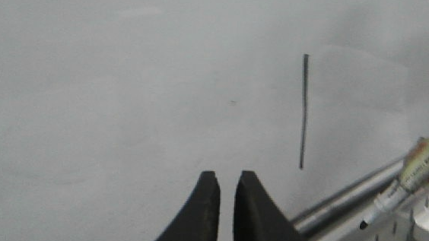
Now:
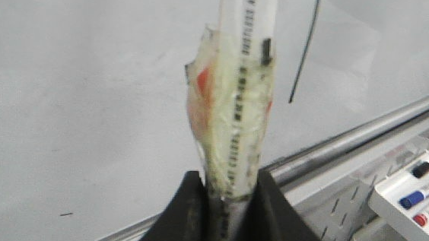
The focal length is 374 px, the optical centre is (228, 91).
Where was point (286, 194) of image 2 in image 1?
[322, 238]
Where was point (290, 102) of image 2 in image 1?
[301, 169]
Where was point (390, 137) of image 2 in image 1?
hidden
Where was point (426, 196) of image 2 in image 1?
out of view
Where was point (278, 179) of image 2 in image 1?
[308, 227]
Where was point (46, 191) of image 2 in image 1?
out of view
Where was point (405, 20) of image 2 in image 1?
[386, 86]
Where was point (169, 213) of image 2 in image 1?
on the gripper
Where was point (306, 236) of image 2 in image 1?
on the gripper
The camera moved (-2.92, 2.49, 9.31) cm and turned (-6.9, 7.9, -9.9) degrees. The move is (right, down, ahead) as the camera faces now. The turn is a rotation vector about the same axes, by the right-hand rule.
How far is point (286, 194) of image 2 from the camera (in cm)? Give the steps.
Match in image 1: (322, 238)
Lens distortion: small
Corrected for the turn = (322, 238) rotated by (6.9, -7.9, 9.9) degrees = (245, 195)
Shift in x = 245 - 286 = -41 px
Pixels from centre = 245 - 228 = 17 px
Depth = (focal length · move right - pixels from centre · move ahead) / shift = (374 · (-2.92) - 17 · 9.31) / (-41) = (-1092.08 - 158.27) / (-41) = -1250.35 / (-41) = 30.5 cm
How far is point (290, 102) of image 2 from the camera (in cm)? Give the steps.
Match in image 1: (301, 169)
Lens distortion: small
Corrected for the turn = (301, 169) rotated by (6.9, -7.9, 9.9) degrees = (238, 129)
Shift in x = 238 - 290 = -52 px
Pixels from centre = 238 - 228 = 10 px
Depth = (focal length · move right - pixels from centre · move ahead) / shift = (374 · (-2.92) - 10 · 9.31) / (-52) = (-1092.08 - 93.1) / (-52) = -1185.18 / (-52) = 22.8 cm
